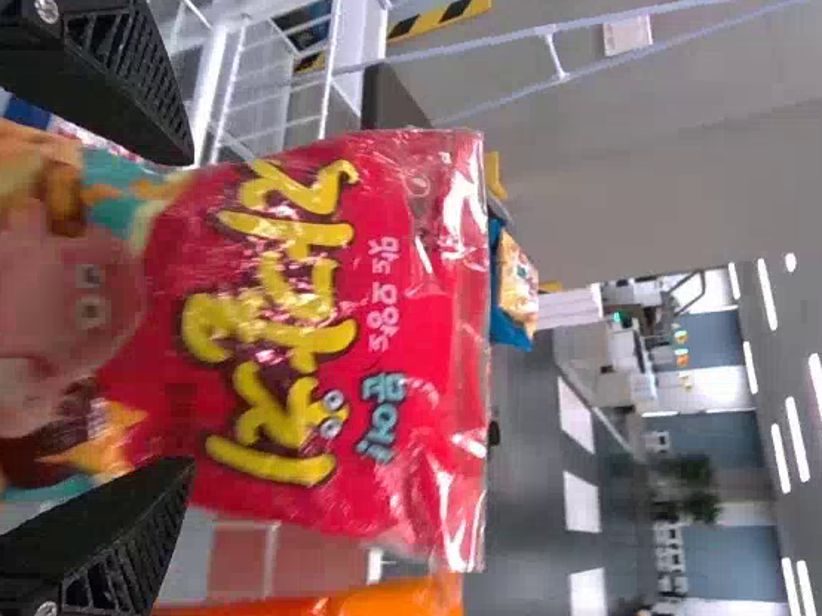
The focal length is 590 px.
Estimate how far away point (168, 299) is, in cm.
18.6
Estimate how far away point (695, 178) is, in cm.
151.7
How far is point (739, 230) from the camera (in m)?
1.709
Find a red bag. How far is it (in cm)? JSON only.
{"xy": [306, 355], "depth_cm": 19.3}
